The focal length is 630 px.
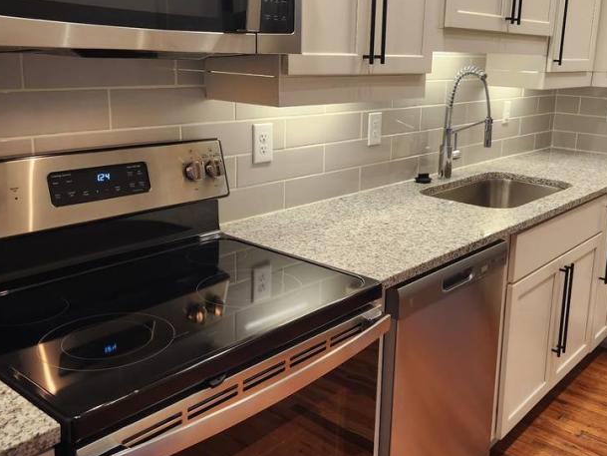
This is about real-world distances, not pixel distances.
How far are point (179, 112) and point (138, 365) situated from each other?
0.79 metres

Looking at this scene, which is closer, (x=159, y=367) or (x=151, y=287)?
(x=159, y=367)

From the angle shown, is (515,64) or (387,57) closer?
(387,57)

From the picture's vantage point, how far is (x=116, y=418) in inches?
37.9

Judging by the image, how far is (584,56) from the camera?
2.75 meters

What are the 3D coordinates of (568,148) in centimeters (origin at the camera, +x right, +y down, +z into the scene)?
(142, -43, 330)

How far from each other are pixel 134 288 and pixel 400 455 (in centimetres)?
81

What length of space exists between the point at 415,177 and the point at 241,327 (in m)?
1.43

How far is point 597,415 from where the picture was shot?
2486 millimetres

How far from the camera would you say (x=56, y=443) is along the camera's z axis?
90 cm

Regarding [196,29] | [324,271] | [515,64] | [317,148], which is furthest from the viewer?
[515,64]

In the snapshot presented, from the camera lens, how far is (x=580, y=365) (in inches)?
113

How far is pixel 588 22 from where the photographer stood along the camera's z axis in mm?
2707

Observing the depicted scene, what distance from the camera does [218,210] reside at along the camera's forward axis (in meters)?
1.78

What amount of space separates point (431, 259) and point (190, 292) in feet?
1.95

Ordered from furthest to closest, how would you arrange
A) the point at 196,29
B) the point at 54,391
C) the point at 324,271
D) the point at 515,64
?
the point at 515,64 > the point at 324,271 > the point at 196,29 > the point at 54,391

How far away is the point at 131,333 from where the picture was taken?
119 cm

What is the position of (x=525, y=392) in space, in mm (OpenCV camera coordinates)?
(783, 576, 2238)

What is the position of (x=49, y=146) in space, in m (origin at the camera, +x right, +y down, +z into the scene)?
(-0.56, -0.18, 1.43)

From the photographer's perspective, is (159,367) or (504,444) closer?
(159,367)

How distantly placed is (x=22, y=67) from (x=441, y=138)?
1.67 metres

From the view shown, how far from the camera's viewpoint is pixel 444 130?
249 centimetres

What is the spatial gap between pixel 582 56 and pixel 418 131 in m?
0.94
